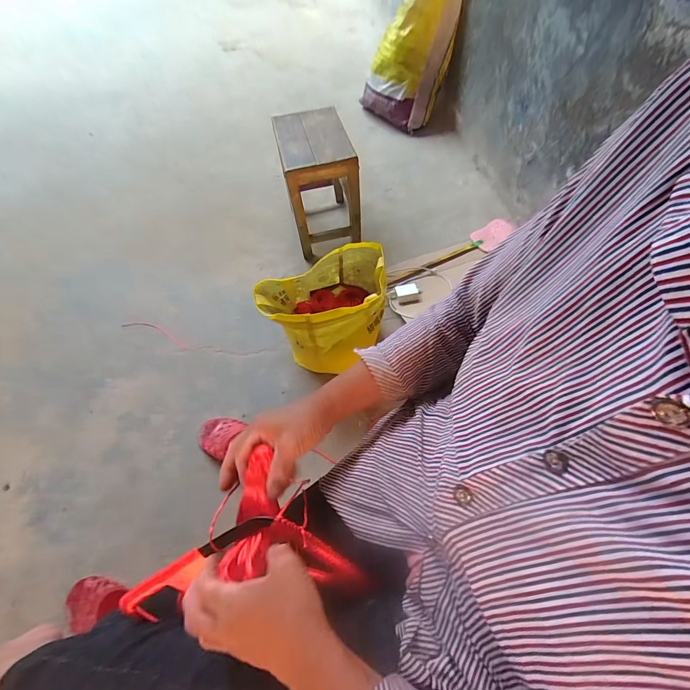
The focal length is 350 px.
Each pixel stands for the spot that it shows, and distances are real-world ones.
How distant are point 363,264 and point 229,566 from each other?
648 millimetres

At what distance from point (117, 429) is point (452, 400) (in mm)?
797

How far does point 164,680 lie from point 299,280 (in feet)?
2.132

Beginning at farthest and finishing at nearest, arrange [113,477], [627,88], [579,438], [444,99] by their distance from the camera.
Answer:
[444,99] > [113,477] > [627,88] > [579,438]

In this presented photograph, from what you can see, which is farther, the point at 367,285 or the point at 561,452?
the point at 367,285

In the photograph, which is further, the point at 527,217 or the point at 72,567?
the point at 527,217

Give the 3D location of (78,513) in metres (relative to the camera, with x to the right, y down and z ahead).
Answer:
(-0.572, 0.361, 0.744)

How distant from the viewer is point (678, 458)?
0.526 feet

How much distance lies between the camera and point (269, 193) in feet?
4.028

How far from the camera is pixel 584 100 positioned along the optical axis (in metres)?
0.736

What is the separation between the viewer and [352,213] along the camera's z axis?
99.8 centimetres

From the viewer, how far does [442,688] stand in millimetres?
278

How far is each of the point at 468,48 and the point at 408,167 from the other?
0.378 metres

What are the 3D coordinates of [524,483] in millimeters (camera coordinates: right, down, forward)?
(123, 95, 238)

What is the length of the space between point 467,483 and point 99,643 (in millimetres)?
563

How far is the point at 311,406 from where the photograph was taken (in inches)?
15.65

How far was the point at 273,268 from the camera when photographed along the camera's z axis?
1.060m

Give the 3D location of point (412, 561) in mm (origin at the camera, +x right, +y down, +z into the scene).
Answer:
(65, 211, 337)

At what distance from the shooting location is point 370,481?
1.277ft

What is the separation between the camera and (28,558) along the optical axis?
0.707 metres

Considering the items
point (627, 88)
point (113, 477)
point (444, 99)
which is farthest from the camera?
point (444, 99)

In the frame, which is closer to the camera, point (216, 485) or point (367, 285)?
point (216, 485)

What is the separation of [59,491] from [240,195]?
38.26 inches
